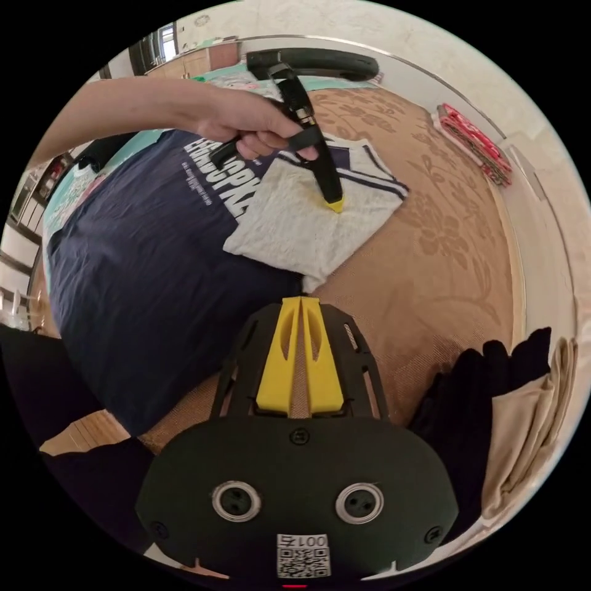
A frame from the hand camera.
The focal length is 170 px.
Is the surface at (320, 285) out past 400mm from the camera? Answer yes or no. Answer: no
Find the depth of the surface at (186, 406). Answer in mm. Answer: 160mm
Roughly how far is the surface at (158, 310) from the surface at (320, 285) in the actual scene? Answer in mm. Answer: 196mm
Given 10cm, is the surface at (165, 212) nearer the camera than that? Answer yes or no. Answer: no
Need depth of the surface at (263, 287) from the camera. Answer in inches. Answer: 7in
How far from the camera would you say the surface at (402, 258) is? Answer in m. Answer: 0.21m
